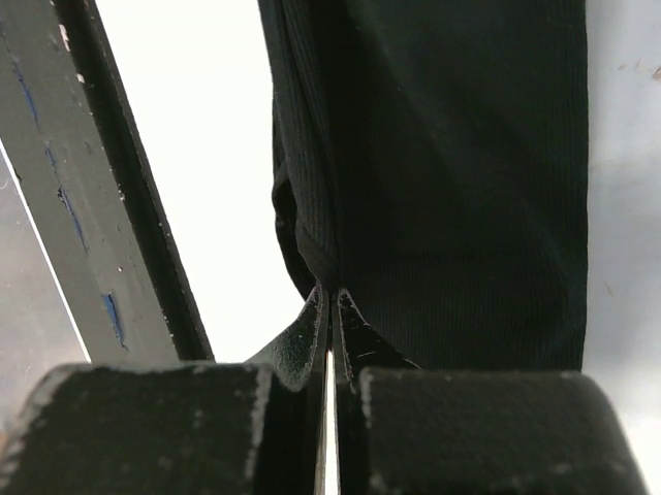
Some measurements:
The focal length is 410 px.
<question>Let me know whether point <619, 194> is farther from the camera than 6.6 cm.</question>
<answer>Yes</answer>
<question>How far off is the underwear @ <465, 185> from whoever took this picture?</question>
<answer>15.7 cm</answer>
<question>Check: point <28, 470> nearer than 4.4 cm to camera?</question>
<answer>Yes</answer>
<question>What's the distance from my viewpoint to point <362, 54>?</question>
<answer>16.0 cm</answer>
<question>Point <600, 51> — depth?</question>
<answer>13.0 cm</answer>
